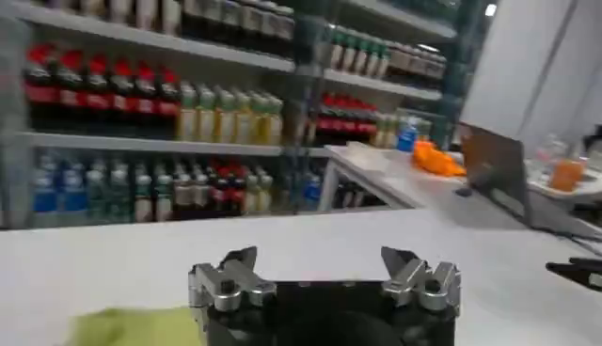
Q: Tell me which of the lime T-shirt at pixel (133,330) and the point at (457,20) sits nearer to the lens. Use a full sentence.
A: From the camera's viewpoint, the closer of the lime T-shirt at pixel (133,330) and the point at (457,20) is the lime T-shirt at pixel (133,330).
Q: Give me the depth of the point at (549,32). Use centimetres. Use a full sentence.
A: From the lens, the point at (549,32) is about 286.7 centimetres away.
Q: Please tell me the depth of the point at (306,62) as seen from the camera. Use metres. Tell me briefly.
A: The point at (306,62) is at a depth of 1.219 metres.
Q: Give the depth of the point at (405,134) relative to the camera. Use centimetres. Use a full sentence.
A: The range from the camera to the point at (405,134) is 102.9 centimetres.
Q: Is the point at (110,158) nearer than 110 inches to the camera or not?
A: yes
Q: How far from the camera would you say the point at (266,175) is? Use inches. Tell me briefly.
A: The point at (266,175) is at a depth of 56.7 inches.
